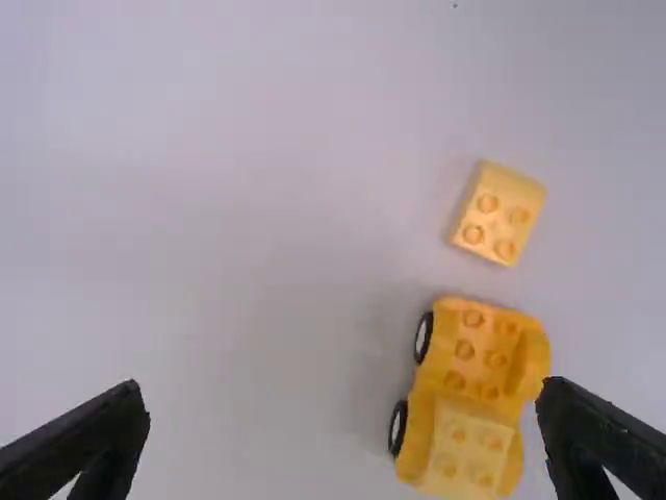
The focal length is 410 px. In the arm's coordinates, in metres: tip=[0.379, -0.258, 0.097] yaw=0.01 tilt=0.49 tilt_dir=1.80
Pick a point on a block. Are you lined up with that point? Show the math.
Block: pixel (501, 208)
Going straight down, the gripper lands at: (370, 324)
Offset right in the image: about 0.064 m
Offset up in the image: about 0.057 m
Image right, in the arm's axes = (cos(yaw), sin(yaw)) = (cos(0.01), sin(0.01)) = (1.000, 0.010)
Image up, in the arm's axes = (-sin(yaw), cos(yaw)) = (-0.010, 1.000)
Move = offset right * image right + offset up * image up = 0.064 * (1.000, 0.010) + 0.057 * (-0.010, 1.000) = (0.063, 0.058) m
Target = tip + move = (0.379, -0.258) + (0.063, 0.058) = (0.442, -0.200) m
Length of the move = sqrt(0.063^2 + 0.058^2) = 0.086 m
Lined up (within 0.02 m)? 0.086 >= 0.02, so no
